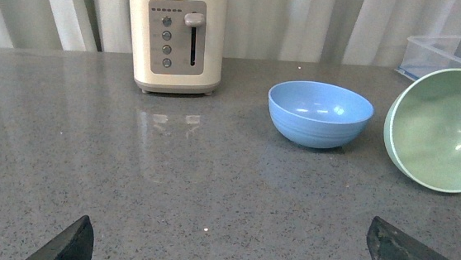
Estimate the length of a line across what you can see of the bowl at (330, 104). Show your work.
Real size ~ 12.4 cm
Opposite edges: (270, 114), (372, 114)
Apparent size = 372 - 270 = 102 px
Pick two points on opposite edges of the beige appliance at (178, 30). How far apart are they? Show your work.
Real size ~ 14.2 cm
Opposite edges: (131, 29), (223, 31)
Apparent size = sqrt((223 - 131)**2 + (31 - 29)**2) = 92 px
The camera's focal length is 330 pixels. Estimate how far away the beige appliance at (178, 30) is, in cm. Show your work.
Distance = focal length * real size / apparent size = 330 * 14.2 / 92 = 50.9 cm
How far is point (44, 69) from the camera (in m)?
0.663
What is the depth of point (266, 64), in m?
0.756
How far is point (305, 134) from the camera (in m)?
0.399
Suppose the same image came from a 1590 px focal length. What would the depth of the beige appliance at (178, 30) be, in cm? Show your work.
Distance = focal length * real size / apparent size = 1590 * 14.2 / 92 = 245.4 cm
